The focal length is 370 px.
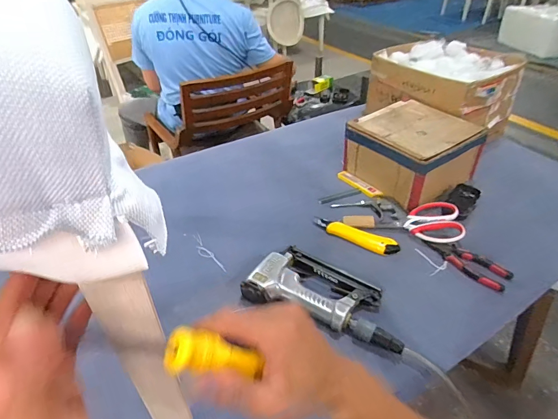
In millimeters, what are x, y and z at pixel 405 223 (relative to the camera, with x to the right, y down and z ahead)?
(251, 29, 742)

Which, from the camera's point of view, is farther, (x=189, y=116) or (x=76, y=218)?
(x=189, y=116)

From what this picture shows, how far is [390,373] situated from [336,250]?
24.9 cm

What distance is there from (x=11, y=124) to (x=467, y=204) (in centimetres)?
84.0

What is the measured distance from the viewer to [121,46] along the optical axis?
7.534 feet

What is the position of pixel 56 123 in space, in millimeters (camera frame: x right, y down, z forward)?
(-112, -43, 190)

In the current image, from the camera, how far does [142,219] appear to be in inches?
9.55

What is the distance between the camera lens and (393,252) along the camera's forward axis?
695 millimetres

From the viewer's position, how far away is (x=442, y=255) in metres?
0.689

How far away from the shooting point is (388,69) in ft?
3.225

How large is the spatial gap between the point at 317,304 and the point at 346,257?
171mm

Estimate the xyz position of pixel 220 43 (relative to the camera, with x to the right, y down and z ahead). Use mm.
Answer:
(-238, -675, 1525)

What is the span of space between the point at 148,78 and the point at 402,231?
1384mm

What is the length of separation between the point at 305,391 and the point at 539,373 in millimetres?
1381

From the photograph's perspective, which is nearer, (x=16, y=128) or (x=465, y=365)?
(x=16, y=128)

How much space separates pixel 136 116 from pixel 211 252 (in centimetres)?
150.3

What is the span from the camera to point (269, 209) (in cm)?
80.0

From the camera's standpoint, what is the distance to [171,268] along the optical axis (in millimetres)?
670

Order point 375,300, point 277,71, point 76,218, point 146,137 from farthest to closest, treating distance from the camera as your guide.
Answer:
1. point 146,137
2. point 277,71
3. point 375,300
4. point 76,218

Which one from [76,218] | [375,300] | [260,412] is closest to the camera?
[76,218]

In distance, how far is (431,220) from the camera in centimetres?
73.8

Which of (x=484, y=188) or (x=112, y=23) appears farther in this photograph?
(x=112, y=23)

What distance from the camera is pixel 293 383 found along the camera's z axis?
258mm
